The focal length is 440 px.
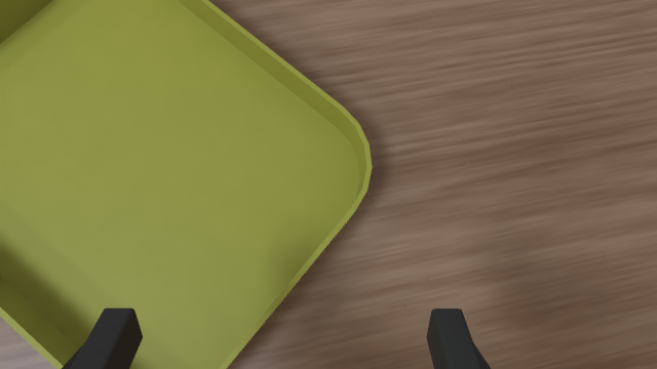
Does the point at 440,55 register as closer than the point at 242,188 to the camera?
No

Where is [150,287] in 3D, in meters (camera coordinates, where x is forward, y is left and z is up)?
(0.199, 0.081, -0.047)

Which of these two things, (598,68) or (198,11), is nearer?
(198,11)

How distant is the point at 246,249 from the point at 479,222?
116 mm

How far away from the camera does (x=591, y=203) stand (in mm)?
228

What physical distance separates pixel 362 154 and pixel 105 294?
0.437 ft

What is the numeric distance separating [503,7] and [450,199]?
120 millimetres

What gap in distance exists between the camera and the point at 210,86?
8.86 inches

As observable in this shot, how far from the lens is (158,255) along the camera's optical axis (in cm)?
20.3

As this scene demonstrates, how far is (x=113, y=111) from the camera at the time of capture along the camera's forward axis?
218 mm

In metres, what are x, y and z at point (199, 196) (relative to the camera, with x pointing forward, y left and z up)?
(0.211, 0.062, -0.006)

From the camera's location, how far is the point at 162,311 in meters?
0.197

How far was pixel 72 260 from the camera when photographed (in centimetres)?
20.0

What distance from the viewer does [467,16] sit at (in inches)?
9.83

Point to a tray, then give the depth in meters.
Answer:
(160, 176), 0.212 meters

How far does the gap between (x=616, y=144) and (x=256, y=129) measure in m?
0.193

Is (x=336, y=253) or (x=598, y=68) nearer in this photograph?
(x=336, y=253)

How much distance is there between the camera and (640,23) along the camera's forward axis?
25.7cm
